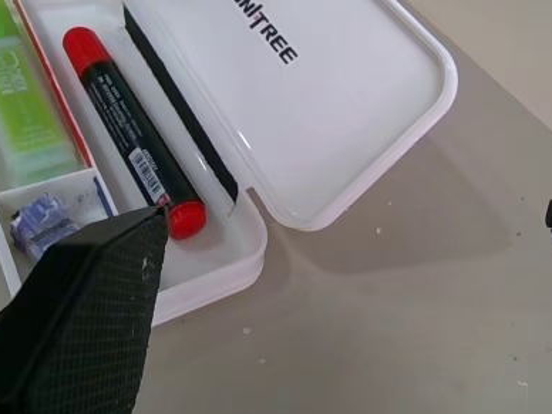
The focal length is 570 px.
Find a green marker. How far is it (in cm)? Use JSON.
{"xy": [36, 147], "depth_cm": 22.4}
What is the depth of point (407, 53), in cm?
21.3
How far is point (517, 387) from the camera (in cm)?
20.8
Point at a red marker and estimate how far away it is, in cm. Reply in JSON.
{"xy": [162, 182], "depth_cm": 21.5}
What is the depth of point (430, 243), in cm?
24.9
